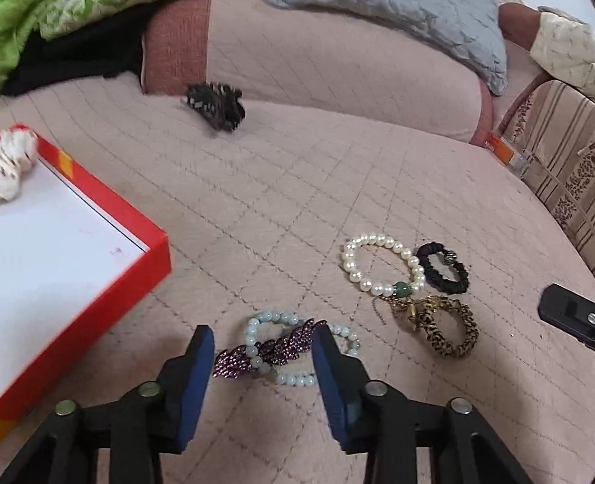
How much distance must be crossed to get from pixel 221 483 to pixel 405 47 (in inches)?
26.03

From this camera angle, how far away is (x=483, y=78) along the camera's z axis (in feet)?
1.843

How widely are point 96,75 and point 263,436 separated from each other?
1.700 ft

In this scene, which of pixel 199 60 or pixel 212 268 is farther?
pixel 199 60

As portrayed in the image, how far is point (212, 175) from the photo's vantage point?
0.791 feet

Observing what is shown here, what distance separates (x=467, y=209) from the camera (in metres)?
0.345

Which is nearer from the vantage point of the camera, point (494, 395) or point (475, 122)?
point (494, 395)

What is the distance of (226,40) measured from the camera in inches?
13.95

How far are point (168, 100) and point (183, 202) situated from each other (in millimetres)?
238

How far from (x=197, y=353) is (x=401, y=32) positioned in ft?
2.075

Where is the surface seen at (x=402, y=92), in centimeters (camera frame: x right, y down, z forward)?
(21.1, -28.9, 49.2)

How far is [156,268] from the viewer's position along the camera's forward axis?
0.137 m

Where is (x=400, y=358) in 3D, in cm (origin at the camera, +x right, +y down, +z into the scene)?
(6.9, 7.4, 17.1)

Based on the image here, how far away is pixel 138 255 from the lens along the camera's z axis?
155 mm

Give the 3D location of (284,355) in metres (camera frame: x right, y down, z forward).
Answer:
(-0.006, 0.060, 0.146)

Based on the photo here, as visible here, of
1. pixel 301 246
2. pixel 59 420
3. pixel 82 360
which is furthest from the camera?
pixel 301 246

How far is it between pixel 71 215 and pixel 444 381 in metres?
0.284

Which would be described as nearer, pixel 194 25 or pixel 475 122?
pixel 194 25

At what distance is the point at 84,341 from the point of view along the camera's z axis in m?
0.104

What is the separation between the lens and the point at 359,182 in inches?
11.75

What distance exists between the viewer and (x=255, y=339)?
149 mm

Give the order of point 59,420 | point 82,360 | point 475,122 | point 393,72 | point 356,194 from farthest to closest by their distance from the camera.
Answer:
point 475,122 > point 393,72 > point 356,194 > point 82,360 > point 59,420

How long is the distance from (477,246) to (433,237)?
2.90 inches
